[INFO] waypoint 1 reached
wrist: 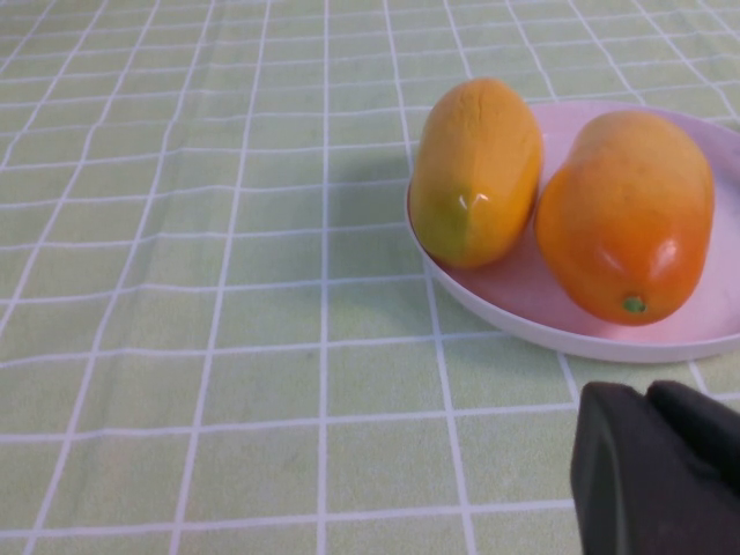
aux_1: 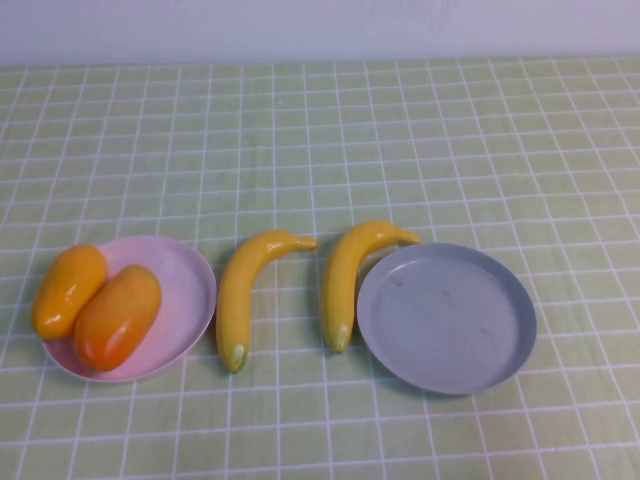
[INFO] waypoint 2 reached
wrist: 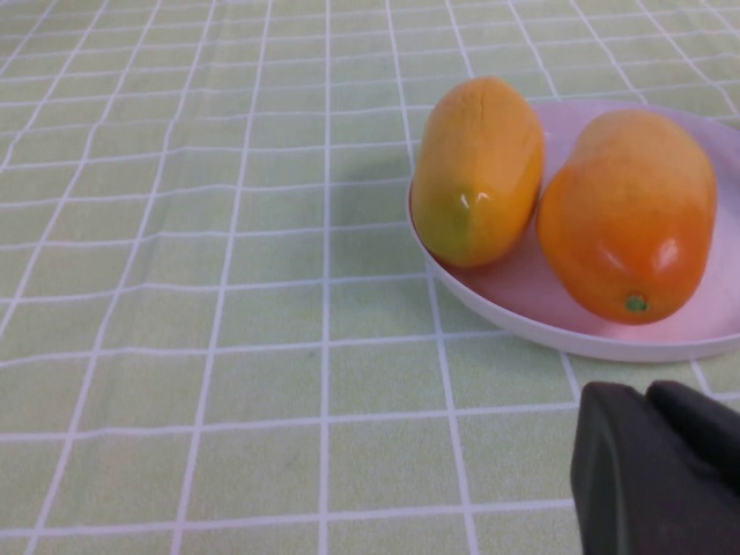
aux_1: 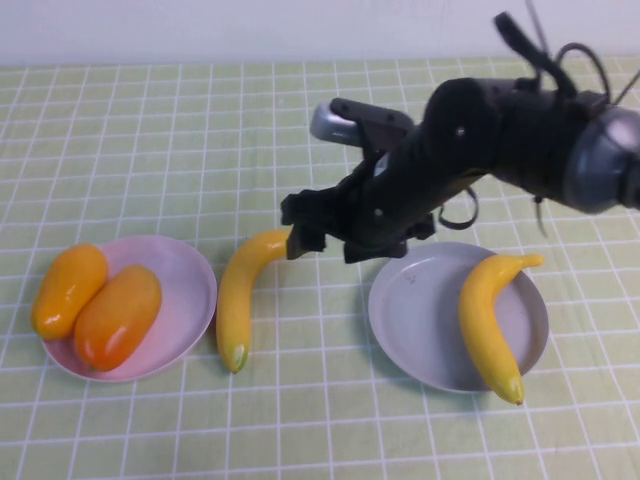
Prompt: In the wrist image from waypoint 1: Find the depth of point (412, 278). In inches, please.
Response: 12.8

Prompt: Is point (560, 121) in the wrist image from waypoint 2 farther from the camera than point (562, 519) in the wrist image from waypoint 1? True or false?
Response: True.

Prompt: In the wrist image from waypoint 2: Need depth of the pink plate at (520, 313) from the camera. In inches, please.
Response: 11.8

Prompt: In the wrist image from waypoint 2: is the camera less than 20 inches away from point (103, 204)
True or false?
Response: True.

